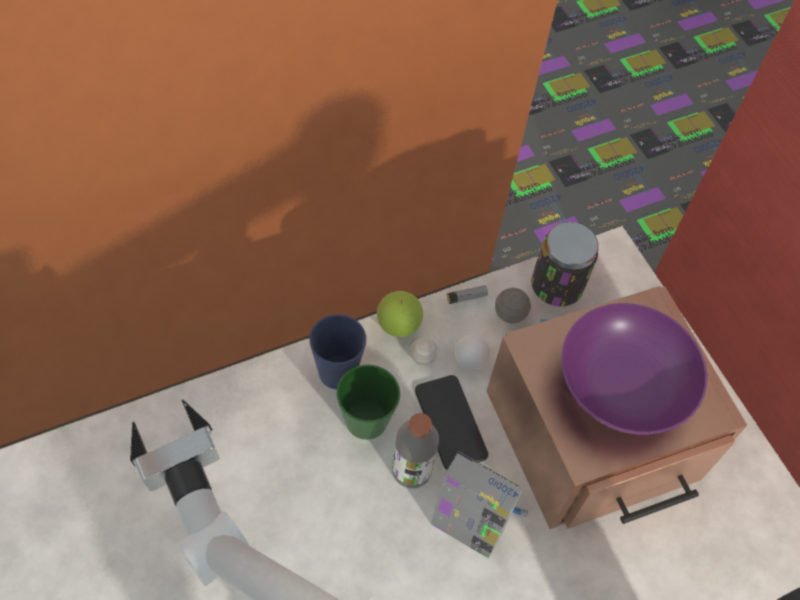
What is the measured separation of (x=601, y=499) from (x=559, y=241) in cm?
40.7

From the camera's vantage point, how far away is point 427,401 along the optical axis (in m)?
1.482

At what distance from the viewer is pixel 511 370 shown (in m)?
1.364

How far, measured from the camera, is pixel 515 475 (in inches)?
56.61

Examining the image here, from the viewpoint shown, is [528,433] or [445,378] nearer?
[528,433]

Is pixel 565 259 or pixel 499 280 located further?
pixel 499 280

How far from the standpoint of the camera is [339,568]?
4.437 feet

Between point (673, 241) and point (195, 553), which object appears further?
point (673, 241)

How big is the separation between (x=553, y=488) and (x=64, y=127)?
0.863 meters

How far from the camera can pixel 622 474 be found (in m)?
1.280

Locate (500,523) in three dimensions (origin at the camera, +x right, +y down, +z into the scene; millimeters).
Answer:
(128, 284, 1248)

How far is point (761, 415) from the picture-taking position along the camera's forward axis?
1.764 meters

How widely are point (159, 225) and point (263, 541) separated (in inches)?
24.19

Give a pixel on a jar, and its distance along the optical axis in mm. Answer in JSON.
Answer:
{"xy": [565, 264], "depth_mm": 1491}

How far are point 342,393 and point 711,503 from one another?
0.561 metres

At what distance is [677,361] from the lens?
133.2 cm

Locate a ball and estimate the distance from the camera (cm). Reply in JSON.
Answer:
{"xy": [512, 305], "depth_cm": 152.7}

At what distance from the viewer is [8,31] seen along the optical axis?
1250mm

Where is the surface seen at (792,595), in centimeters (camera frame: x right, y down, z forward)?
(33.1, 24.9, 83.0)
